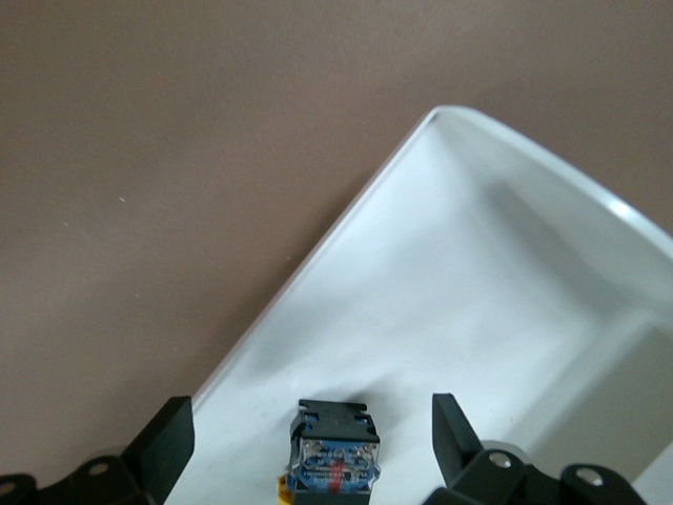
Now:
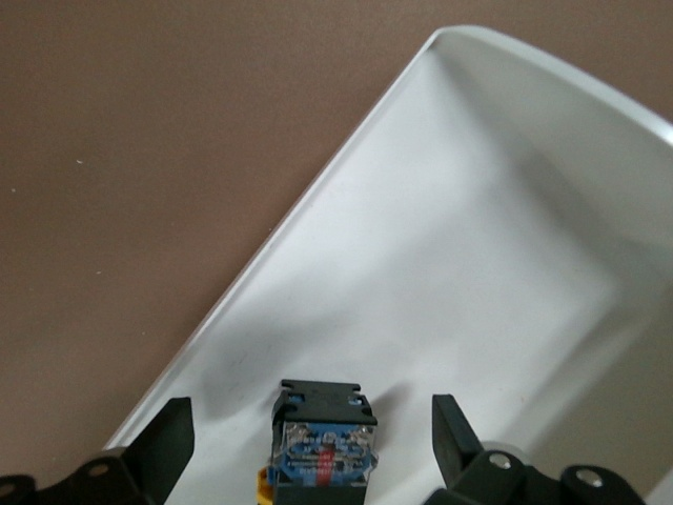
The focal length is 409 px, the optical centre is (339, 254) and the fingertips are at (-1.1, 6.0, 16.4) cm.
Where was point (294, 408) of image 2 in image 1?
[309, 427]
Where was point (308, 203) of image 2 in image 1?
[331, 243]
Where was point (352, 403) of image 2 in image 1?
[359, 422]
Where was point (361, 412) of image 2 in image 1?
[366, 431]
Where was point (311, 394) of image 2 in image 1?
[324, 413]
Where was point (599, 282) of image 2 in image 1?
[582, 317]
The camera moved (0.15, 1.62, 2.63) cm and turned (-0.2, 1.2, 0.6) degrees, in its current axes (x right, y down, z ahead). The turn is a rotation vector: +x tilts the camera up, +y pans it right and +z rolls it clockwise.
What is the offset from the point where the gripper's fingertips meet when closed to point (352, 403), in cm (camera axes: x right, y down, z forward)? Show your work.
Same point in image 1: (359, 422)
Lens distortion: small, but the shift is too small to rely on once the turn is undone
Depth ≈ 15.3 cm
Right of the camera = (x - centre x) * depth / focal length = (352 - 339) * 15.3 / 409 = 0.5 cm
Down from the camera = (y - centre y) * depth / focal length = (403 - 254) * 15.3 / 409 = 5.6 cm
From the fingertips = (right, down, depth) - fingertips = (0.5, 5.6, 15.3) - (-1.1, 6.0, 16.4) = (1.6, -0.4, -1.1) cm
Between the fingers? yes
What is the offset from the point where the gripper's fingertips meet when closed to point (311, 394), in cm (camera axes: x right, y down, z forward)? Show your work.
Same point in image 1: (324, 413)
Lens distortion: small, but the shift is too small to rely on once the turn is undone
Depth ≈ 15.5 cm
Right of the camera = (x - centre x) * depth / focal length = (311 - 339) * 15.5 / 409 = -1.1 cm
Down from the camera = (y - centre y) * depth / focal length = (394 - 254) * 15.5 / 409 = 5.3 cm
From the fingertips = (right, down, depth) - fingertips = (-1.1, 5.3, 15.5) - (-1.1, 6.0, 16.4) = (0.0, -0.7, -0.9) cm
Between the fingers? yes
